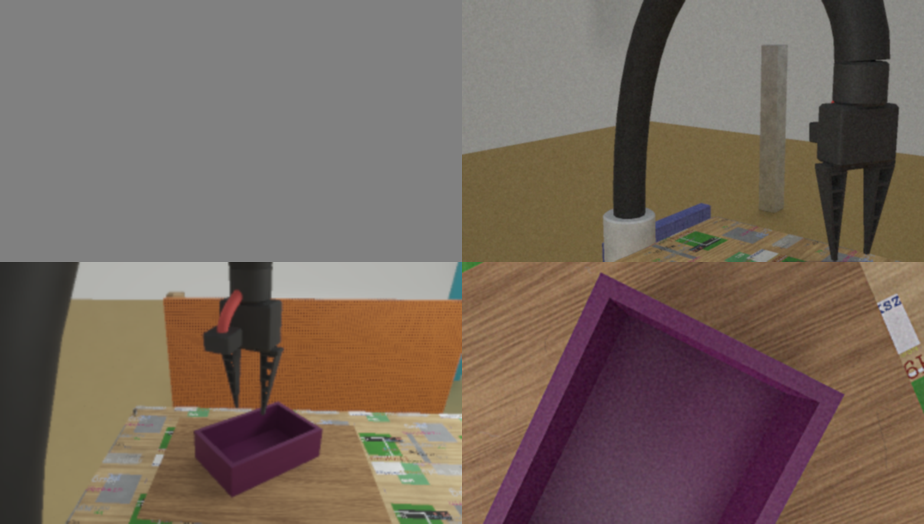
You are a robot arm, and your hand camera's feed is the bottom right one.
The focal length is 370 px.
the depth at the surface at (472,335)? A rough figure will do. 198 mm
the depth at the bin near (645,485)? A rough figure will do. 203 mm
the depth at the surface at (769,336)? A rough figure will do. 203 mm
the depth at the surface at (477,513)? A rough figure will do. 205 mm
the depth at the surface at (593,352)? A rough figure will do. 162 mm
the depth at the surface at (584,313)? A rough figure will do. 146 mm
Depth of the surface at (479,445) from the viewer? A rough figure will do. 202 mm
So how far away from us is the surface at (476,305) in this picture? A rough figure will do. 197 mm
